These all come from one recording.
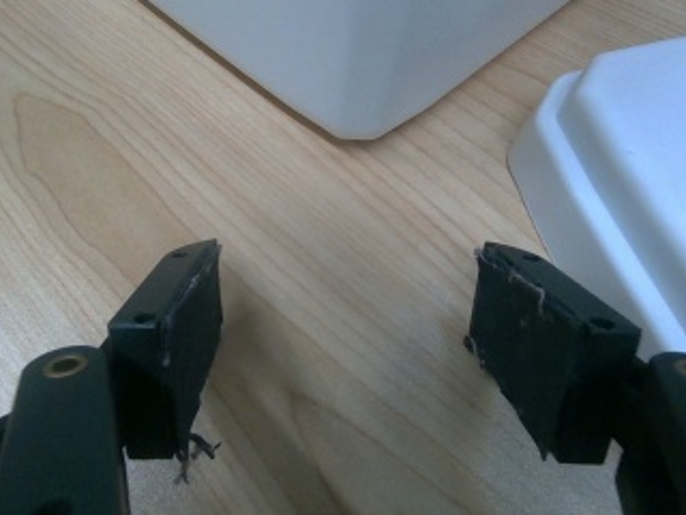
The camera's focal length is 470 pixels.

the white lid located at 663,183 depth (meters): 0.10
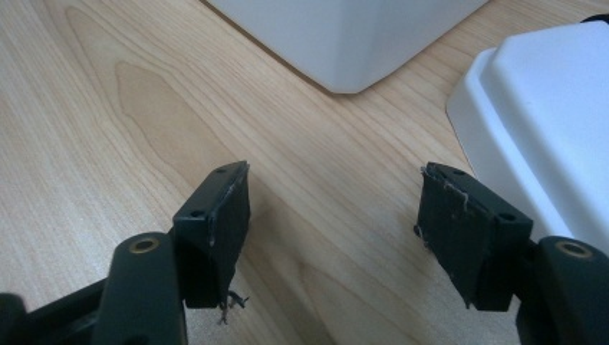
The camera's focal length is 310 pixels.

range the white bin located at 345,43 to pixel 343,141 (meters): 0.04
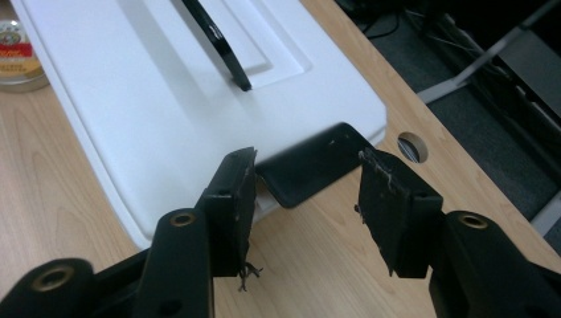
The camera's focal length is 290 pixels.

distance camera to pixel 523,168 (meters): 1.39
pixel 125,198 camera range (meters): 0.11
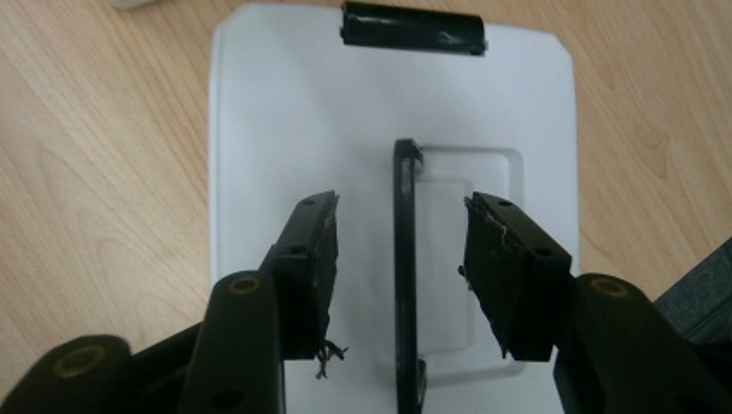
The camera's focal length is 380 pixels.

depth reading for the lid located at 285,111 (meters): 0.16
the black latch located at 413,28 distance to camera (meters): 0.17
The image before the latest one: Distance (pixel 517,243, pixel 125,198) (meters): 0.47
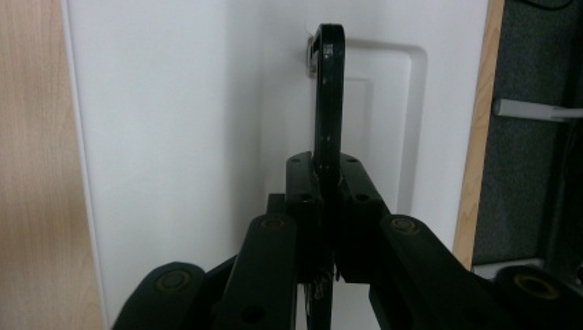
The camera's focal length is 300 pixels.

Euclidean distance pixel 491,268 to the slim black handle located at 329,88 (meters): 1.62
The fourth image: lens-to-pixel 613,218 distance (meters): 0.23
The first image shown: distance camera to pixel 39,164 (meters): 0.13
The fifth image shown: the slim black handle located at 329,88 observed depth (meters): 0.09
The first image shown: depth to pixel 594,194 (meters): 0.11
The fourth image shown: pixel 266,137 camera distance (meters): 0.16
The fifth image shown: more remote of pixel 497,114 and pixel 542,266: pixel 542,266
